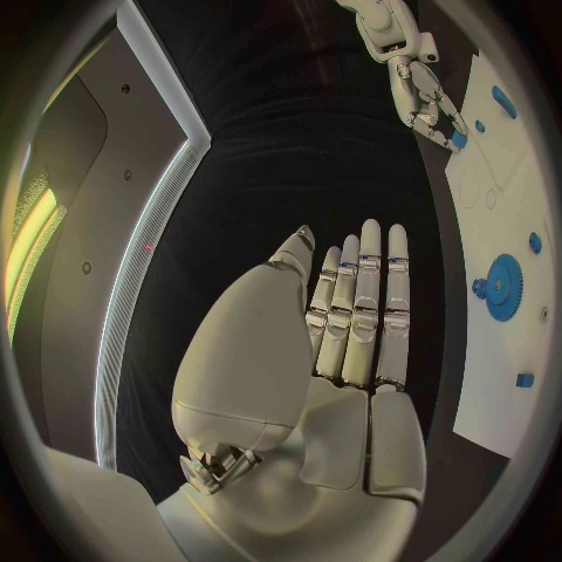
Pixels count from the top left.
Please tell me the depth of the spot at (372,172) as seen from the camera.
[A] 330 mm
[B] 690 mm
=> [B]
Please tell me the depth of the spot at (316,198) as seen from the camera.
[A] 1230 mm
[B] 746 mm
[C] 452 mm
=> [B]
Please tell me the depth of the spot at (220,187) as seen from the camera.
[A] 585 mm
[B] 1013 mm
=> [B]
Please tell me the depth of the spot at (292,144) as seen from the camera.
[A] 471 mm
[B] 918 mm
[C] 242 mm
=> [B]
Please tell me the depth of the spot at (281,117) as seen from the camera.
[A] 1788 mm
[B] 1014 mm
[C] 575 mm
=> [B]
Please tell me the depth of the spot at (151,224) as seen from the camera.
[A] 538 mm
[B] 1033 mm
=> [B]
